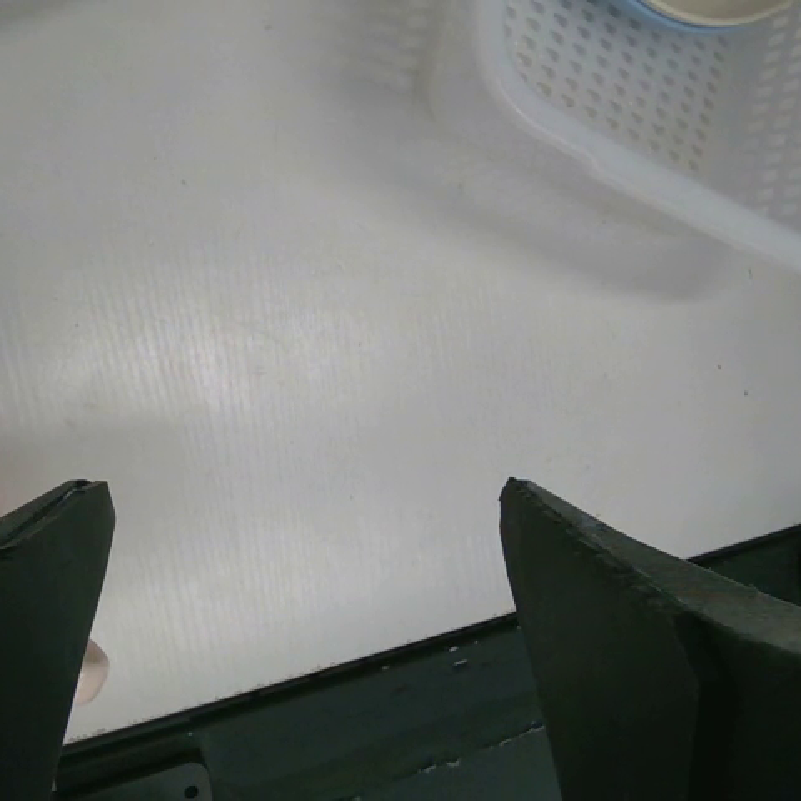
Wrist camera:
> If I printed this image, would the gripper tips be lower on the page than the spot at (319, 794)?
No.
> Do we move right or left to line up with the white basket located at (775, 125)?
Right.
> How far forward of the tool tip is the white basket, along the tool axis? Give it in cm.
Around 29.8 cm.
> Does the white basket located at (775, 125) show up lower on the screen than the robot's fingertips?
No.
